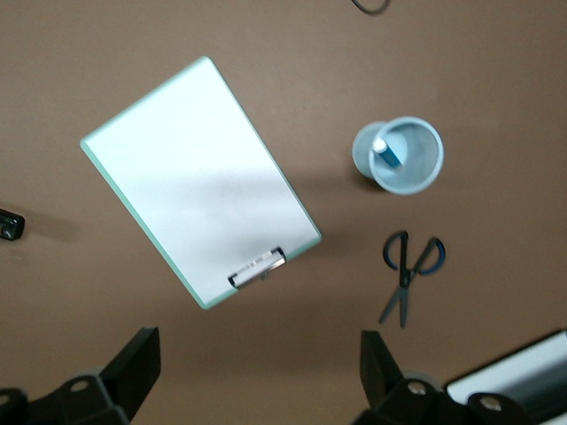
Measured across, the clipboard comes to 22.0 centimeters.
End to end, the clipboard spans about 30.9 centimeters.
